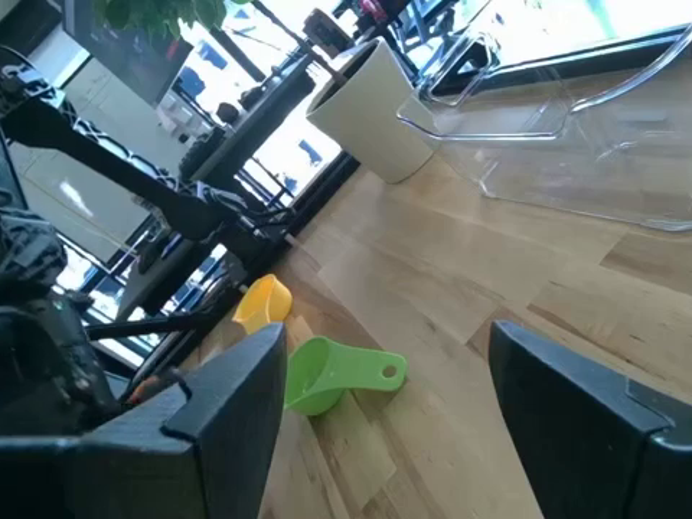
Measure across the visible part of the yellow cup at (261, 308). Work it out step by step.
Real span ≈ 7.3 cm
Edges: (244, 326), (285, 285)
Apparent span = √((285 − 244)² + (326 − 285)²) = 58 px
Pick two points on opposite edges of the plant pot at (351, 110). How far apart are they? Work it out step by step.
Real span ≈ 10.7 cm
Edges: (350, 153), (409, 82)
Apparent span = √((409 − 350)² + (153 − 82)²) = 92 px
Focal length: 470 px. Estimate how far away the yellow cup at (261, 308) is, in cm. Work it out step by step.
Depth = focal length × real span ÷ apparent span = 470 × 7.3 ÷ 58 = 59.2 cm
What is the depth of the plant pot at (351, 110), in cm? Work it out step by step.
Depth = focal length × real span ÷ apparent span = 470 × 10.7 ÷ 92 = 54.7 cm
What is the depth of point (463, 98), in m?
0.628
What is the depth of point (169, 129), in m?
3.074
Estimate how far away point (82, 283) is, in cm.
332.9
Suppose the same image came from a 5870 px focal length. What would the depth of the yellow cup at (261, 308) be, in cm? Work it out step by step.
Depth = focal length × real span ÷ apparent span = 5870 × 7.3 ÷ 58 = 738.8 cm
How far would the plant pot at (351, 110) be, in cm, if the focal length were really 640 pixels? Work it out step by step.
Depth = focal length × real span ÷ apparent span = 640 × 10.7 ÷ 92 = 74.4 cm
